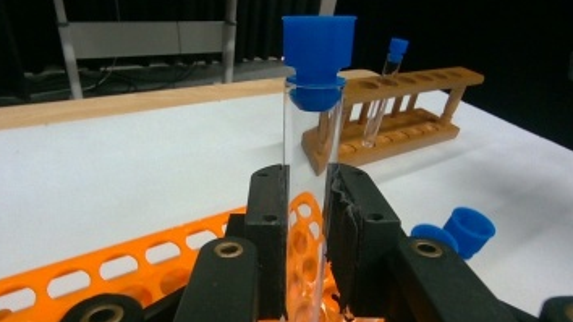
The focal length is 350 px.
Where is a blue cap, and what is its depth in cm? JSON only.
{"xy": [319, 62], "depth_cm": 6.4}
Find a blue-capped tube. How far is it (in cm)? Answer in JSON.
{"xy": [318, 146], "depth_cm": 7.3}
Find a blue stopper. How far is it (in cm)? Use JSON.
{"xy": [470, 227], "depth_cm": 13.2}
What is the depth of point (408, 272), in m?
0.066
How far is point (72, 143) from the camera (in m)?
0.342
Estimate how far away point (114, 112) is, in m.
0.443
